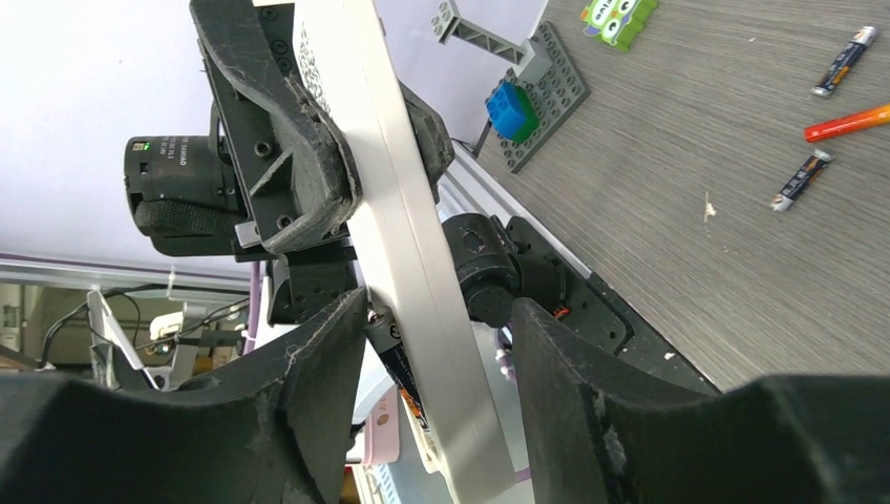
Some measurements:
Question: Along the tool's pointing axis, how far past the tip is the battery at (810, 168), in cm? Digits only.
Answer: 13.9

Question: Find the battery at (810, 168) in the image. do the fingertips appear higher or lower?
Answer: lower

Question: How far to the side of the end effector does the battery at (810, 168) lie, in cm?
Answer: 23.1 right

